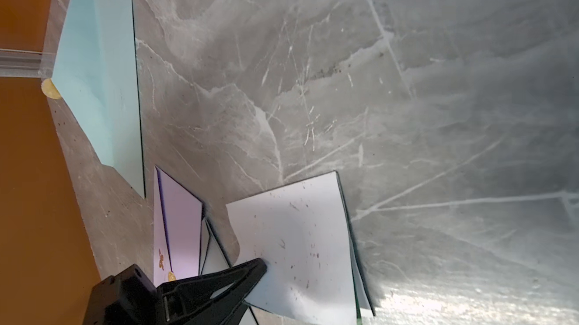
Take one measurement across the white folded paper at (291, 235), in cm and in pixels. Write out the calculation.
Physical size: about 9.6 cm
Endpoints: (279, 187), (314, 323)
Size in pixels = sqrt((314 - 279)^2 + (323 - 187)^2) = 140 px
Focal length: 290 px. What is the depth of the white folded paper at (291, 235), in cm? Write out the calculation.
Depth = focal length * physical size / size in pixels = 290 * 9.6 / 140 = 19.9 cm
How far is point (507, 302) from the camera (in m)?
0.127
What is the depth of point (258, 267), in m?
0.231
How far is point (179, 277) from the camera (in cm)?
33.8
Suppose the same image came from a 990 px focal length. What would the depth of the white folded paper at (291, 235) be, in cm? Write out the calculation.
Depth = focal length * physical size / size in pixels = 990 * 9.6 / 140 = 67.9 cm
